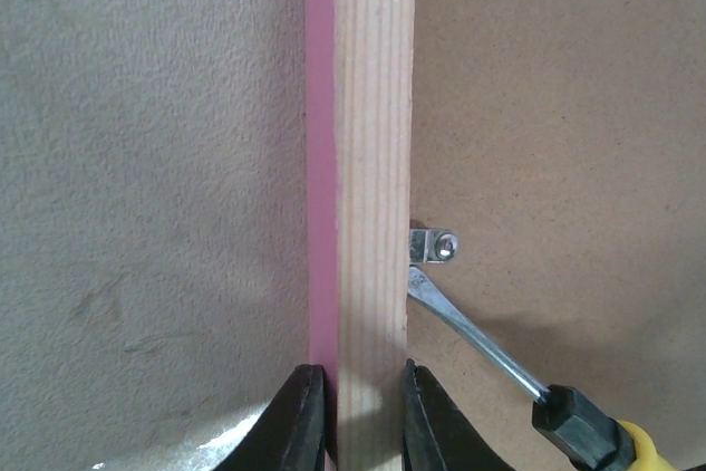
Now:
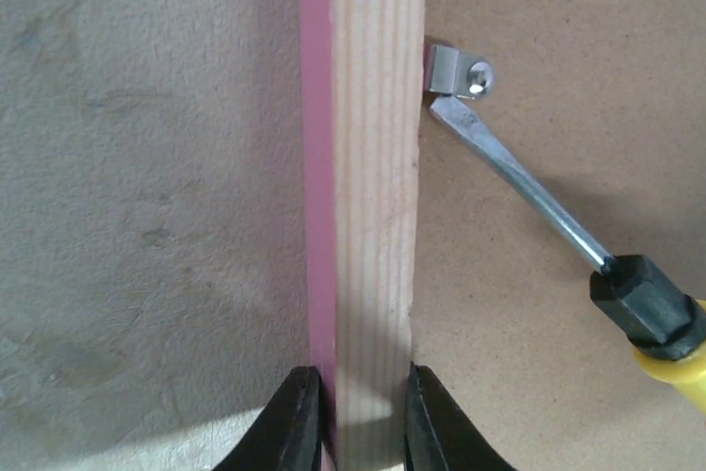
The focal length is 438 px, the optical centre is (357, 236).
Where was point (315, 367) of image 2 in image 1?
on the gripper
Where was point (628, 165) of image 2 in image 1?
[578, 301]
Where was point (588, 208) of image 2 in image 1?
[546, 339]
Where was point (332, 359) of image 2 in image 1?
moved
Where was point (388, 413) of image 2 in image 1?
moved
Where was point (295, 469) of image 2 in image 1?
on the gripper
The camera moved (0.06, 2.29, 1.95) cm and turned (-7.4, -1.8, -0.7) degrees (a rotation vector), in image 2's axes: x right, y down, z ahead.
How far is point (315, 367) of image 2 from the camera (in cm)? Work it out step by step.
Match in image 1: it moves with the camera, so can't triangulate
Estimated depth ≈ 9.0 cm
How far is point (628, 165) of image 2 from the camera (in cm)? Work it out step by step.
Match in image 1: (578, 301)
Lens distortion: small
With the camera's turn undone = (578, 301) rotated by (7.4, 1.8, 0.7) degrees = (592, 247)
Disparity in y = 247 - 165 = 82 px
Pixels from centre = 247 - 236 = 11 px
Depth = (focal length * move down - pixels from centre * move ahead) / disparity = (438 * 2.29 - 11 * 1.95) / 82 = (1003.02 - 21.45) / 82 = 981.57 / 82 = 12.0 cm
